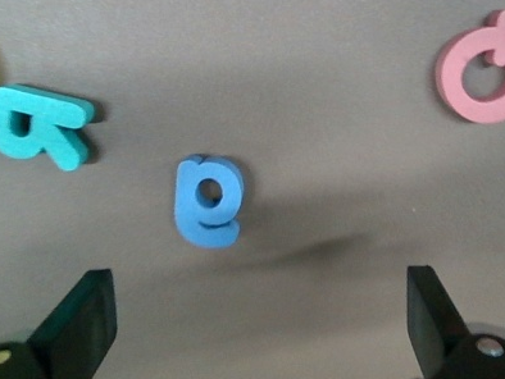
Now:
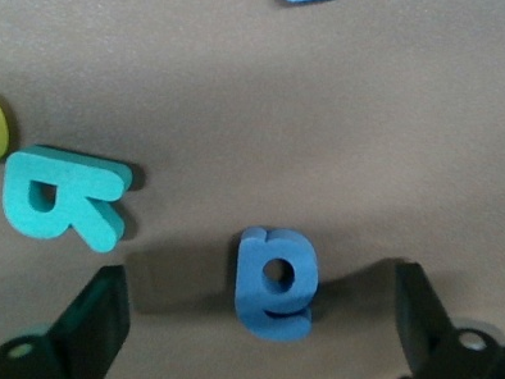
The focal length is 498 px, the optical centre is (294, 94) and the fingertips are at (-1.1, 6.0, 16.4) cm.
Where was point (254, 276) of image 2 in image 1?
[190, 192]
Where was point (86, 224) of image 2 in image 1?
[55, 148]
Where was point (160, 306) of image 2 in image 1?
[116, 217]
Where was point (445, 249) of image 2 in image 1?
[349, 177]
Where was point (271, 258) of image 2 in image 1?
[203, 178]
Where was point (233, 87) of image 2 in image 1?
[176, 39]
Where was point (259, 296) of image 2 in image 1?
[194, 209]
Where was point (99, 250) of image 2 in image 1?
[65, 169]
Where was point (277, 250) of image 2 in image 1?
[208, 172]
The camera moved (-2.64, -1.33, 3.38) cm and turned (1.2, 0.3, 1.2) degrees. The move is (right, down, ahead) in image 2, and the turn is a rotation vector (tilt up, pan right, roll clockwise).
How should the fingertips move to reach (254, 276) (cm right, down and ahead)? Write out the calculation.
In image 1: (190, 192)
Lens distortion: small
With the camera's turn undone = (190, 192) rotated by (-1.2, -0.3, -1.2) degrees = (189, 205)
Parallax in y = 205 − 276 = -71 px
Pixels from centre = 205 − 94 = 111 px
Depth = (focal length × move down − pixels from centre × move ahead) ÷ parallax = (498 × (-1.33) − 111 × 3.38) ÷ (-71) = (-662.34 − 375.18) ÷ (-71) = -1037.52 ÷ (-71) = 14.6 cm
Right of the camera = (x − centre x) × depth ÷ focal length = (254 − 294) × 14.6 ÷ 498 = -1.2 cm
Down from the camera = (y − centre y) × depth ÷ focal length = (276 − 94) × 14.6 ÷ 498 = 5.3 cm
Offset = (right, down, depth) − fingertips = (-1.2, 5.3, 14.6) − (-1.1, 6.0, 16.4) = (-0.1, -0.7, -1.8) cm
Between the fingers? yes
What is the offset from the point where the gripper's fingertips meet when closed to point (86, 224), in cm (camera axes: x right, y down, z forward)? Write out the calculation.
In image 1: (55, 148)
Lens distortion: small
With the camera's turn undone = (55, 148) rotated by (-1.2, -0.3, -1.2) degrees = (52, 164)
Parallax in y = 164 − 224 = -60 px
Pixels from centre = 164 − 94 = 70 px
Depth = (focal length × move down − pixels from centre × move ahead) ÷ parallax = (498 × (-1.33) − 70 × 3.38) ÷ (-60) = (-662.34 − 236.6) ÷ (-60) = -898.94 ÷ (-60) = 15.0 cm
Right of the camera = (x − centre x) × depth ÷ focal length = (86 − 294) × 15.0 ÷ 498 = -6.3 cm
Down from the camera = (y − centre y) × depth ÷ focal length = (224 − 94) × 15.0 ÷ 498 = 3.9 cm
Offset = (right, down, depth) − fingertips = (-6.3, 3.9, 15.0) − (-1.1, 6.0, 16.4) = (-5.2, -2.1, -1.4) cm
Between the fingers? no
